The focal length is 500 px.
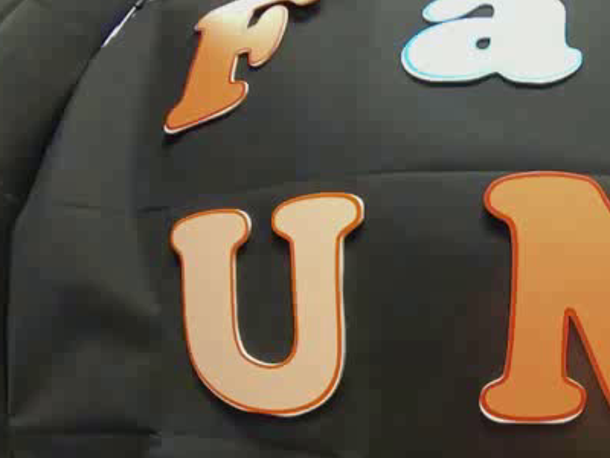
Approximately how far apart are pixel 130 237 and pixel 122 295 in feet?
0.34

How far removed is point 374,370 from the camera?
1.784 ft

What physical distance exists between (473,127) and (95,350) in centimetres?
64.5

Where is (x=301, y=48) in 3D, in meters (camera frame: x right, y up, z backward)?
(-0.035, 0.316, -0.719)

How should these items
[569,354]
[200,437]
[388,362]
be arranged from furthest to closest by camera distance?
1. [200,437]
2. [388,362]
3. [569,354]

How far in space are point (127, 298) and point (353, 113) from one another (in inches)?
17.60

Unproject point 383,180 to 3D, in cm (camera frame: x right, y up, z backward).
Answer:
(9.1, 6.6, -58.7)

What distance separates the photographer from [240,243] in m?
0.68

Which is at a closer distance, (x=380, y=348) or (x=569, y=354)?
(x=569, y=354)

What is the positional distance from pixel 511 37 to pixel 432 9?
13.4cm

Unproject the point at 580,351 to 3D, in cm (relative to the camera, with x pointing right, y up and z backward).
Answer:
(28.3, -13.9, -42.9)

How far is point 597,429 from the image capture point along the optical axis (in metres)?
0.41

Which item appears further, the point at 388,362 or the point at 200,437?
the point at 200,437

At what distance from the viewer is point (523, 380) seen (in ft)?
1.48

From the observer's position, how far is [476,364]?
484 millimetres

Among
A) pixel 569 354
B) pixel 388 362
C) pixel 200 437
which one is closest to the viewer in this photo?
pixel 569 354

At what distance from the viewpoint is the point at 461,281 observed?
0.51 meters

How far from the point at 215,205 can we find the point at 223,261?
96mm

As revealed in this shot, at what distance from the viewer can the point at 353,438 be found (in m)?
0.55

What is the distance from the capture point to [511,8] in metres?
0.58

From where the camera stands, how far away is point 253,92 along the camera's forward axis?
735mm

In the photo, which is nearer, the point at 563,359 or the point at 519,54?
the point at 563,359

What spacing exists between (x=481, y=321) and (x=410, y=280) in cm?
9.7
